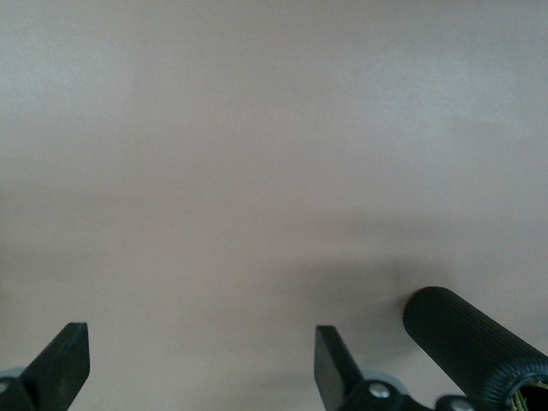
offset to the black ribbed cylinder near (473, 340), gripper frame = right 30 cm, down 15 cm, forward 27 cm
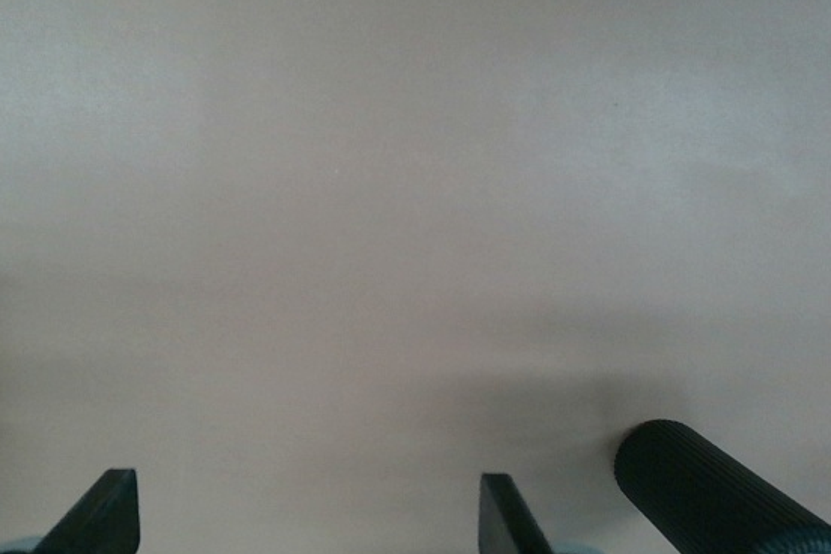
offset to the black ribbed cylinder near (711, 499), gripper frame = right 30 cm, down 15 cm, forward 28 cm
